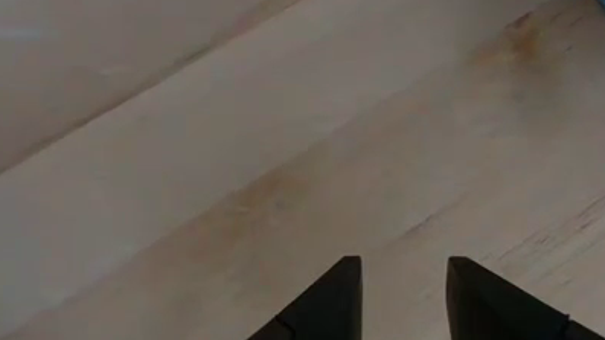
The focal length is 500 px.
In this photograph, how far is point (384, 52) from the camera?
0.603 ft

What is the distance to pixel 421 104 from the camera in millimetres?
185

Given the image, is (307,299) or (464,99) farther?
(464,99)

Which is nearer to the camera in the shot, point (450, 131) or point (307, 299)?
point (307, 299)

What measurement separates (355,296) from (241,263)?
102 mm

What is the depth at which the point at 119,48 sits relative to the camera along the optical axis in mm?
179

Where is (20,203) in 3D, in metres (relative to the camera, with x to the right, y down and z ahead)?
(-0.095, 0.012, 0.178)

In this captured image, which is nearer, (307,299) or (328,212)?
(307,299)

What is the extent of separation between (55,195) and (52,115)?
2.7cm

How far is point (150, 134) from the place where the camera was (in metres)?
0.18

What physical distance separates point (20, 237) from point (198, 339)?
0.07 m

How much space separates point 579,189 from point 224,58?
0.15 m

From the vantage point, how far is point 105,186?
18.0cm

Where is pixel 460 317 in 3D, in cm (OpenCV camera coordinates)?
(3.0, 2.8, 9.0)

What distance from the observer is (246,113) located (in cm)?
18.2

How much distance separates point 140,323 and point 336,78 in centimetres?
11.3

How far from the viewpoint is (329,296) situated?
0.270ft

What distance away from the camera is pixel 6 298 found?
0.18 meters

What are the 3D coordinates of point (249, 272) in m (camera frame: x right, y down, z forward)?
(-0.019, 0.038, 0.183)

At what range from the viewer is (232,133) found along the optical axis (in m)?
0.18
